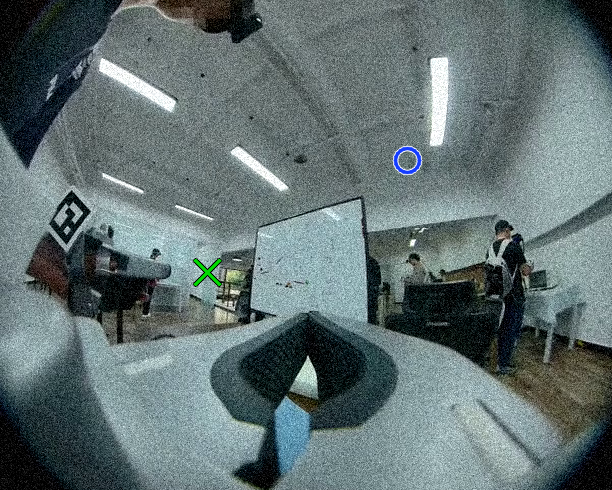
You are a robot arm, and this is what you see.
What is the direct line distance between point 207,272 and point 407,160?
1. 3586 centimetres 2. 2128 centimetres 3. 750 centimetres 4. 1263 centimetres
3
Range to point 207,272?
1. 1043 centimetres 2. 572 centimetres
2
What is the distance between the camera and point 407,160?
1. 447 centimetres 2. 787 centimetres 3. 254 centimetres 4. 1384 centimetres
3
